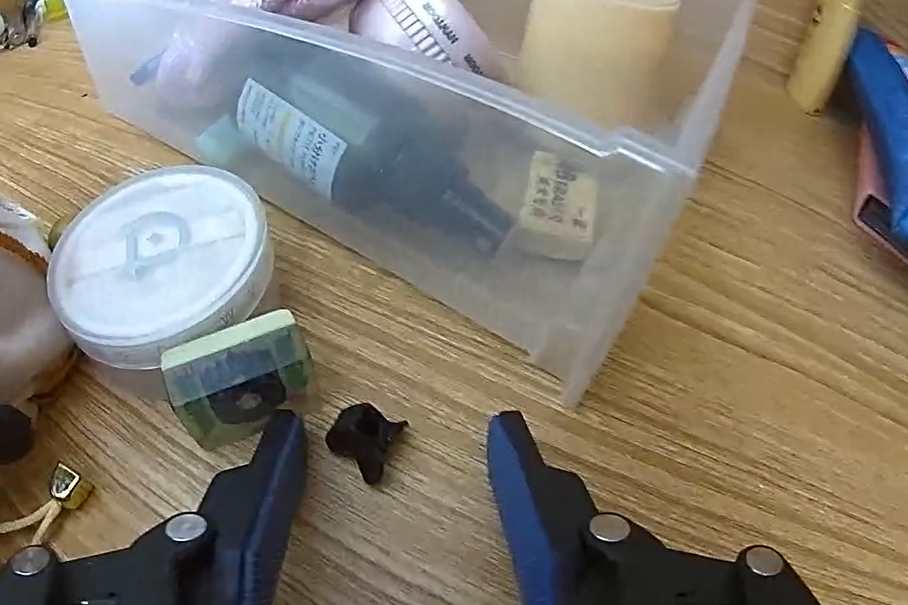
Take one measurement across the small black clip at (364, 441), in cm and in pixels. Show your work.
Physical size: about 1.5 cm
Edges: (332, 425), (388, 453)
Apparent size = sqrt((388 - 332)^2 + (453 - 425)^2) = 63 px
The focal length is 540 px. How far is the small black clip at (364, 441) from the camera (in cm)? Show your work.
Distance = focal length * physical size / apparent size = 540 * 1.5 / 63 = 12.9 cm
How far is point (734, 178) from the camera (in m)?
0.196
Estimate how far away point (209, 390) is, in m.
0.114
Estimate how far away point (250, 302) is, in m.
0.129
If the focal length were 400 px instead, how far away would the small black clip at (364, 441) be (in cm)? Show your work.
Distance = focal length * physical size / apparent size = 400 * 1.5 / 63 = 9.5 cm
